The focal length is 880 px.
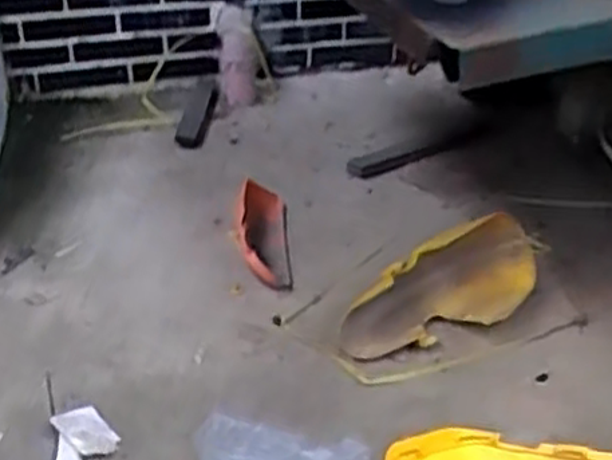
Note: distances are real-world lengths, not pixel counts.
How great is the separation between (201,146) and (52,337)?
1.874ft

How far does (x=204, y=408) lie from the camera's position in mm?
1186

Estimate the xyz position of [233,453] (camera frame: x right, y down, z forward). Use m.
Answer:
(-0.092, 0.284, 1.108)

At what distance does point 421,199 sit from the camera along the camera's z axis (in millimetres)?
1656

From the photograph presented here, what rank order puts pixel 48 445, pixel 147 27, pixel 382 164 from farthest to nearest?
pixel 147 27 > pixel 382 164 > pixel 48 445

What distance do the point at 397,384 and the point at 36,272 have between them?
2.152 ft

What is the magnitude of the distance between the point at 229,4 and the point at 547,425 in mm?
1104

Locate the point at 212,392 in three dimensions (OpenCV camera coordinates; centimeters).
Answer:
(-13.0, 22.5, 121.1)

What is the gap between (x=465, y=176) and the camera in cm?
163.6

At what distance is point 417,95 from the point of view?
6.169ft

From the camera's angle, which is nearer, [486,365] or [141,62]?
[486,365]

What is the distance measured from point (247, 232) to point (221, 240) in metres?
0.073

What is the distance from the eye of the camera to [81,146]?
187.7 centimetres

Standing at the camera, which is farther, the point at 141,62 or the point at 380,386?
the point at 141,62

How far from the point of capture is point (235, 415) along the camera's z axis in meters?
1.165

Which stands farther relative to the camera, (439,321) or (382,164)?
(382,164)

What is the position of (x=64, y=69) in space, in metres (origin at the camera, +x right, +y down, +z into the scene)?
(-0.523, -0.349, 1.882)

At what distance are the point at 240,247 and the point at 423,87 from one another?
1.988 feet

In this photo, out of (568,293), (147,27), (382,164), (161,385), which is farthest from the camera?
(147,27)

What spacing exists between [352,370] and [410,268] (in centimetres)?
16.7

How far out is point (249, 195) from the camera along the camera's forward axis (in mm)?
1589

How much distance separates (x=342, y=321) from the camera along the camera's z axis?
127.2 cm

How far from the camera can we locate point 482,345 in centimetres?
123.2
